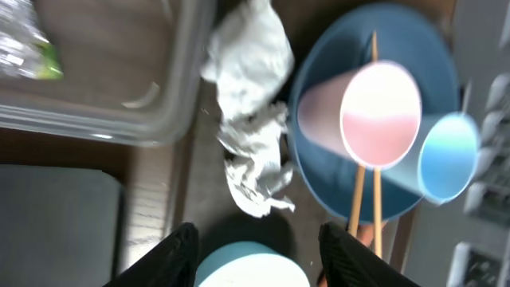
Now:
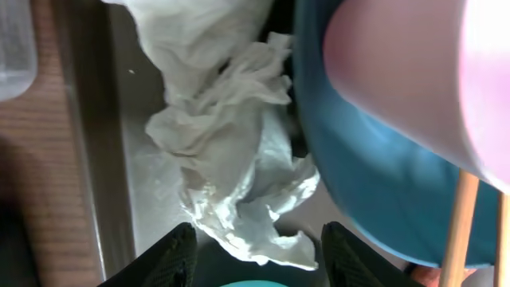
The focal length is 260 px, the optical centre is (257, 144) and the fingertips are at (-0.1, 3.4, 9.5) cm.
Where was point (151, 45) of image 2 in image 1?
[223, 101]
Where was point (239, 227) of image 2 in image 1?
[257, 189]
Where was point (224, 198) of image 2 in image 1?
[251, 173]
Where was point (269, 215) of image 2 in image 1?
[267, 192]
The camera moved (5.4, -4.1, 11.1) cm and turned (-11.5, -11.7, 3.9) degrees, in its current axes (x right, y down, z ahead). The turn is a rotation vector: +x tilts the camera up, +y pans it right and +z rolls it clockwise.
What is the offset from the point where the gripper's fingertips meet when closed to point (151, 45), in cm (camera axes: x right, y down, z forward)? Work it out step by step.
In image 1: (223, 101)
Lens distortion: small
Without the rotation = (223, 101) rotated by (11.5, 11.7, -3.9) degrees = (271, 46)
Shift in x = 271 − 151 = 120 px
Pixels from centre = 271 − 257 = 14 px
Depth = (focal length × move right − pixels from centre × move ahead) ÷ shift = (260 × 5.4 − 14 × 11.1) ÷ 120 = (1404 − 155.4) ÷ 120 = 1248.6 ÷ 120 = 10.4 cm
Right of the camera = (x − centre x) × depth ÷ focal length = (151 − 257) × 10.4 ÷ 260 = -4.2 cm
Down from the camera = (y − centre y) × depth ÷ focal length = (45 − 144) × 10.4 ÷ 260 = -4.0 cm
From the fingertips = (right, down, depth) − fingertips = (-4.2, -4.0, 10.4) − (-0.1, 3.4, 9.5) = (-4.1, -7.4, 0.9) cm
Would closing now pinch that exact spot? no
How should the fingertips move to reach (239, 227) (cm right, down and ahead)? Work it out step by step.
In image 1: (257, 189)
Lens distortion: small
Without the rotation = (257, 189) rotated by (11.5, 11.7, -3.9) degrees = (312, 135)
Shift in y = 135 − 227 = -92 px
Pixels from centre = 135 − 144 = -9 px
Depth = (focal length × move down − pixels from centre × move ahead) ÷ shift = (260 × (-4.1) − (-9) × 11.1) ÷ (-92) = (-1066 − (-99.9)) ÷ (-92) = -966.1 ÷ (-92) = 10.5 cm
Right of the camera = (x − centre x) × depth ÷ focal length = (239 − 257) × 10.5 ÷ 260 = -0.7 cm
Down from the camera = (y − centre y) × depth ÷ focal length = (227 − 144) × 10.5 ÷ 260 = 3.4 cm
From the fingertips = (right, down, depth) − fingertips = (-0.7, 3.4, 10.5) − (-0.1, 3.4, 9.5) = (-0.6, 0.0, 1.0) cm
Would closing now pinch that exact spot? maybe
